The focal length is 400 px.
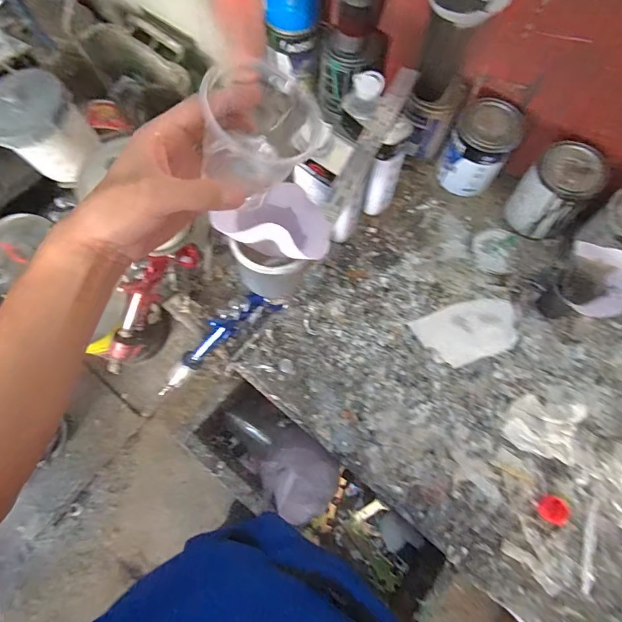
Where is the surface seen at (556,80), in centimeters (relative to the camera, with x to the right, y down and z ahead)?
(38.1, -35.6, 61.1)

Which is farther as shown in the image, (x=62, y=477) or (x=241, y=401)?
(x=62, y=477)

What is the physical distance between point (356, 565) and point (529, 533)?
32.6 cm

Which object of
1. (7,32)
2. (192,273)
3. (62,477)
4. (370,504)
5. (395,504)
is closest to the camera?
(395,504)

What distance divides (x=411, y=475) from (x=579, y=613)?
0.278m

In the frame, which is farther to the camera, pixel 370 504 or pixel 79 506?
pixel 79 506

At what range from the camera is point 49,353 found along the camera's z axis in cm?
28.5

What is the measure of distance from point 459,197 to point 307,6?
1.421ft

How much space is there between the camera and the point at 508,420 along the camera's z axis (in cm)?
60.0

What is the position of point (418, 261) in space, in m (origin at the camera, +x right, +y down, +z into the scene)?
(0.194, -0.090, 0.713)

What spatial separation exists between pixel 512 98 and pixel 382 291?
389mm

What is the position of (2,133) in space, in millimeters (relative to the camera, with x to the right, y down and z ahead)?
(-359, -207, 461)

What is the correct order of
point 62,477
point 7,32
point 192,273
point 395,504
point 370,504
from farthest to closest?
point 62,477 > point 7,32 > point 370,504 > point 192,273 > point 395,504

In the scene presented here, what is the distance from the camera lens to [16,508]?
1.287 meters

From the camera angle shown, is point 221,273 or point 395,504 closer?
point 395,504

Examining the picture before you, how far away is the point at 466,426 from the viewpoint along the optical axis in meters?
0.607

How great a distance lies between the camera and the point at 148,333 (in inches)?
54.23

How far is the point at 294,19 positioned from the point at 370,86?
0.817ft

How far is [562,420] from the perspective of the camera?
0.588 metres

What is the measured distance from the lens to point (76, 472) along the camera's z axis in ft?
4.472

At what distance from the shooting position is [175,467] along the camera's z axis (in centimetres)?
140.0

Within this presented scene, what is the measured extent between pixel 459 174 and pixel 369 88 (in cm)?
23.8

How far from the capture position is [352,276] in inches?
27.49
